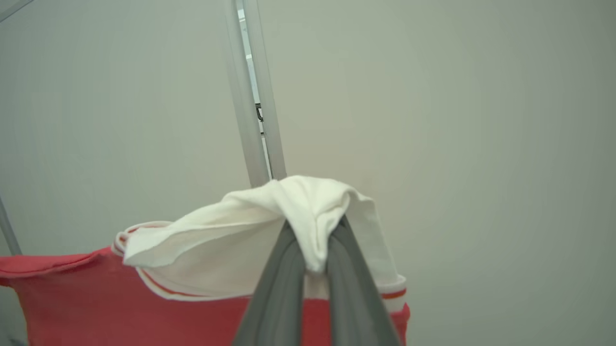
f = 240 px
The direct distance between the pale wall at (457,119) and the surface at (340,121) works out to 19.2 cm.
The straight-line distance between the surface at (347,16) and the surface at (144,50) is 40.6 cm.
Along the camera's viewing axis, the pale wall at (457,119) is 38.8 cm out.
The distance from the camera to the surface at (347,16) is 38.7 cm.
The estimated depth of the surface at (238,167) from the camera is 47.9 cm.
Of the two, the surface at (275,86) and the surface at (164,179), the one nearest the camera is the surface at (275,86).
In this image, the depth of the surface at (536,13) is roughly 33.3 cm.
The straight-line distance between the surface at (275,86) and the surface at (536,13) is 41.9 cm.
